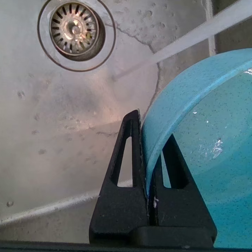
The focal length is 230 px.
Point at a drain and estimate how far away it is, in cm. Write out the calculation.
Location: (75, 29)
Opposite edges: (38, 35), (115, 35)
Size in pixels = 115 - 38 = 77 px
Real size ≈ 12.3 cm
Depth = focal length * real size / size in pixels = 230 * 12.3 / 77 = 36.7 cm
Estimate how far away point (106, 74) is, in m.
0.392
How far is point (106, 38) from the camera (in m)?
0.380
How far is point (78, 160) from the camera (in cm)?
39.9
